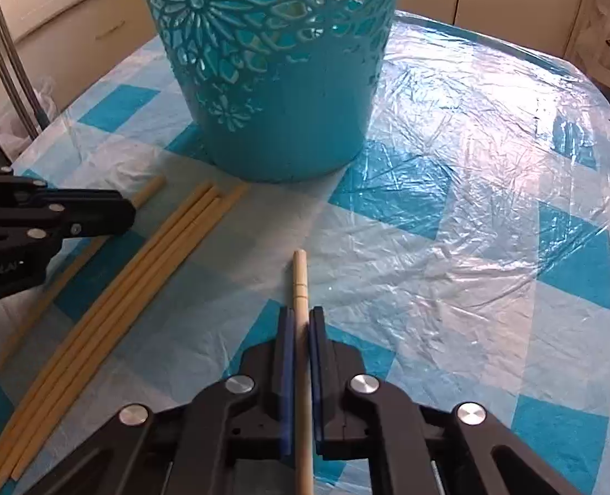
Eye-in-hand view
- I need to know if the round table near (523,225) is closer than 0.1 metres to the camera.
a) No
b) Yes
- a) No
- I need to know if the surface at (246,126) is closer than 0.08 metres to the camera.
a) Yes
b) No
- b) No
- I need to know if the surface at (541,44) is closer than 1.3 metres to the camera.
a) No
b) Yes
- b) Yes
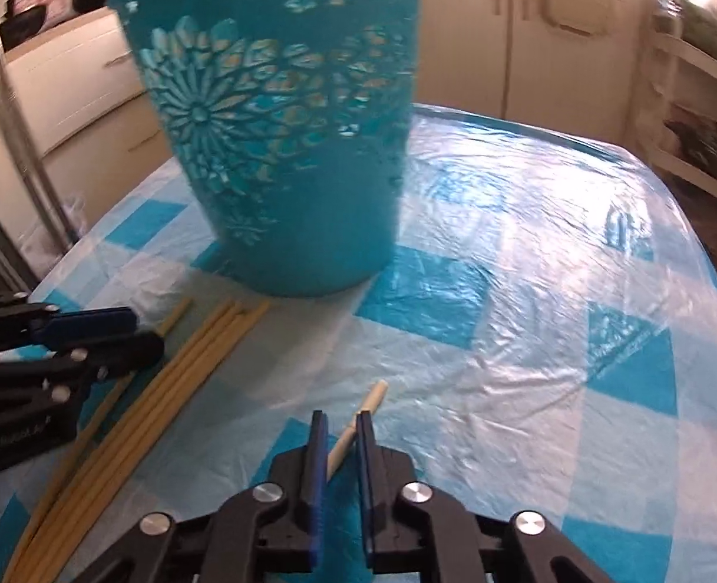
- I need to know if the tall teal basket near (283,146) is closer than 0.05 metres to the camera.
a) No
b) Yes
- a) No
- I need to know if the surface at (53,270) is closer than 0.38 metres to the camera.
a) Yes
b) No
- a) Yes
- I need to know if the blue-and-white plastic tablecloth near (578,293) is closer than 0.078 metres to the camera.
a) No
b) Yes
- a) No
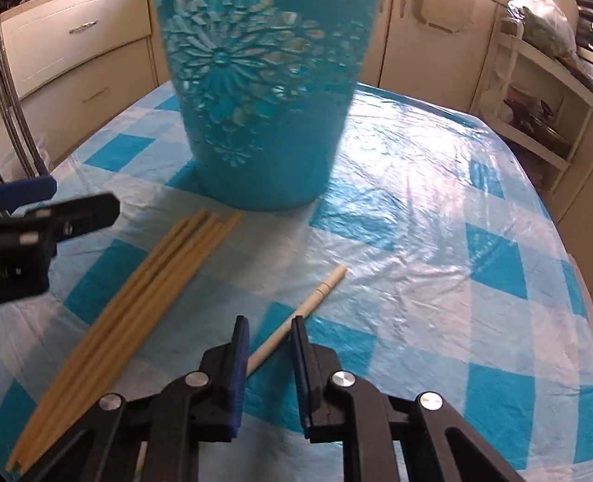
- I need to know if the upright teal basket near (262,81) is closer than 0.07 metres to the camera.
a) Yes
b) No
- b) No
- I need to know if the surface at (379,74) is closer than 2 metres to the camera.
a) No
b) Yes
- b) Yes
- I need to know if the surface at (157,180) is closer than 0.1 metres to the camera.
a) Yes
b) No
- b) No
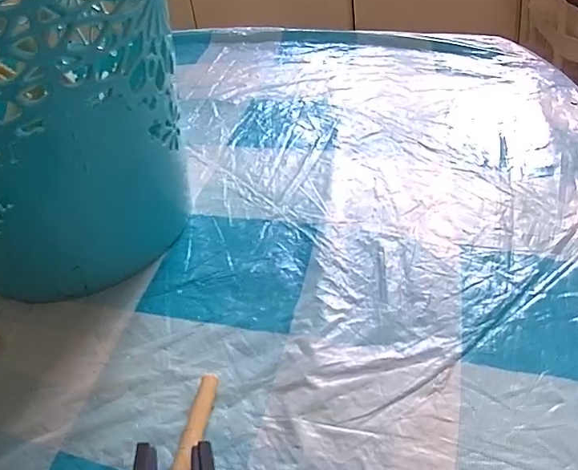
- I need to know if the surface at (115,96) is closer than 0.3 metres to the camera.
a) Yes
b) No
- a) Yes
- I need to know if the surface at (63,250) is closer than 0.08 metres to the camera.
a) No
b) Yes
- a) No
- I need to know if the teal perforated basket near (33,108) is closer than 0.08 metres to the camera.
a) Yes
b) No
- b) No
